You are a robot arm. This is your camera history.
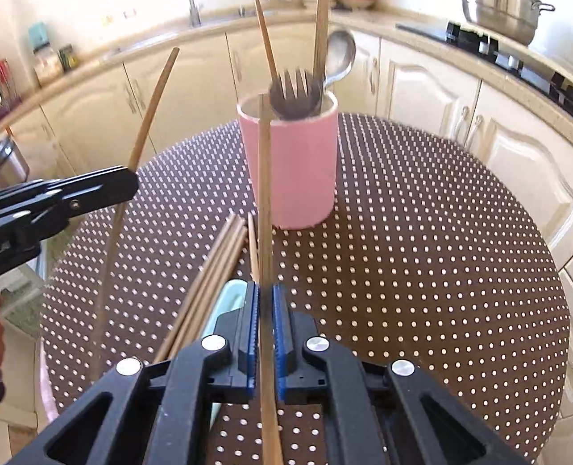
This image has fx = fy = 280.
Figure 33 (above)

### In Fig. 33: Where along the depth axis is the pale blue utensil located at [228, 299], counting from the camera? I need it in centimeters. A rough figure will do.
21 cm from the camera.

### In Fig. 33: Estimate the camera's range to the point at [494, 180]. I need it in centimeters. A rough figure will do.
Roughly 29 cm from the viewpoint.

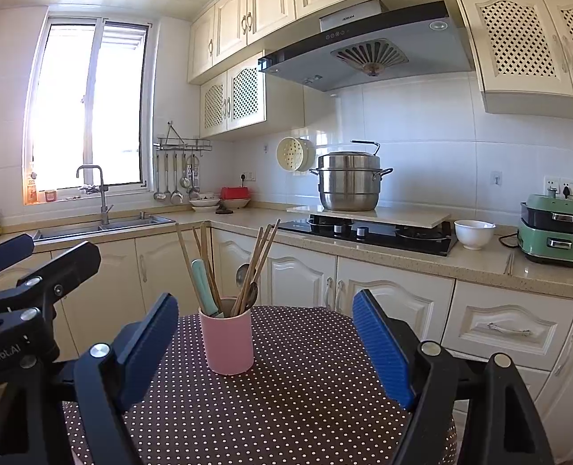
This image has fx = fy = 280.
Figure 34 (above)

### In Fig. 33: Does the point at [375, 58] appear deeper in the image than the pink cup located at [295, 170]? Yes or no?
yes

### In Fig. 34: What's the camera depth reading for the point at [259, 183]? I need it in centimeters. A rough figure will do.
Maybe 205 cm.

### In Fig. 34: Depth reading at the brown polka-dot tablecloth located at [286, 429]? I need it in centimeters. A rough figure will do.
Roughly 29 cm.

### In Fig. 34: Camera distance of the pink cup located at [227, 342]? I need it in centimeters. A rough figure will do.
Maybe 39 cm.

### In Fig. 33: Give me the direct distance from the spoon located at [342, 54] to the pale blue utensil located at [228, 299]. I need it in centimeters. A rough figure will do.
About 22 cm.

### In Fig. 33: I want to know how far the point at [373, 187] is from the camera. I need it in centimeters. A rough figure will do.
Roughly 29 cm from the viewpoint.

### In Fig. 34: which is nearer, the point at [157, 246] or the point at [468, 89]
The point at [468, 89] is closer.

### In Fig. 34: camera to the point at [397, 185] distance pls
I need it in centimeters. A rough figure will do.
129 cm from the camera.

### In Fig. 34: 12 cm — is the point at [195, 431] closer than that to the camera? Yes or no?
no

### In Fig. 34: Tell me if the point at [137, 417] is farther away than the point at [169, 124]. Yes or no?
no

